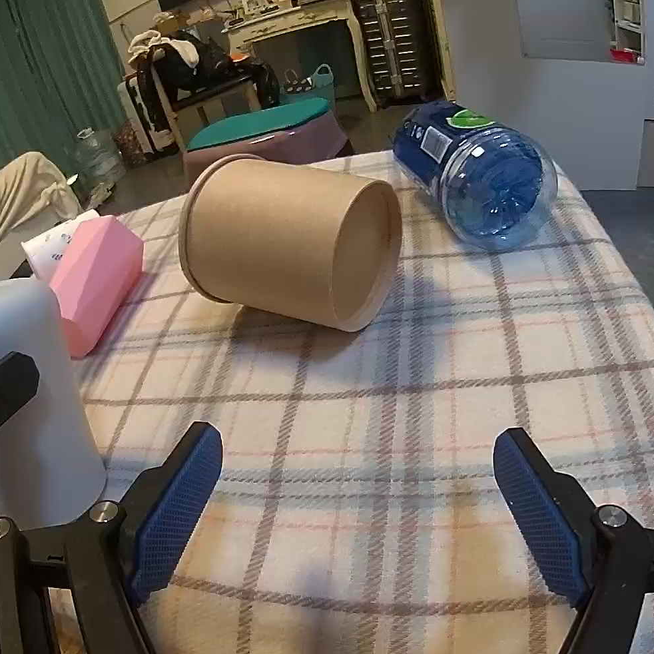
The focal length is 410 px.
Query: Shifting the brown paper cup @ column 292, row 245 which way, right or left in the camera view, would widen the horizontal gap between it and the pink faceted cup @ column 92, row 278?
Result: right
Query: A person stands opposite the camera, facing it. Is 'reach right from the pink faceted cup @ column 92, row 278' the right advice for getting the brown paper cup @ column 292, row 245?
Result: no
